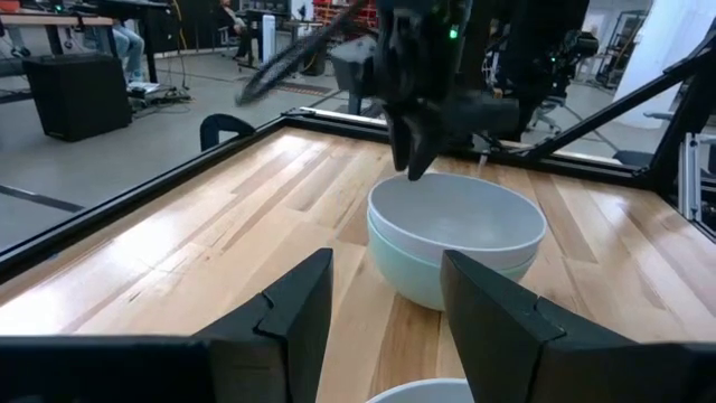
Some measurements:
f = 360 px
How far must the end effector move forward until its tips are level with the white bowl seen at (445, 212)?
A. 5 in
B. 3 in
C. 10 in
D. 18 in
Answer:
C
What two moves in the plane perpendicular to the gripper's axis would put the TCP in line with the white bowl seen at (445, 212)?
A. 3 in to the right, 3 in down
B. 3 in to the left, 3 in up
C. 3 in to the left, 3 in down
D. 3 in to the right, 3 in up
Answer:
A
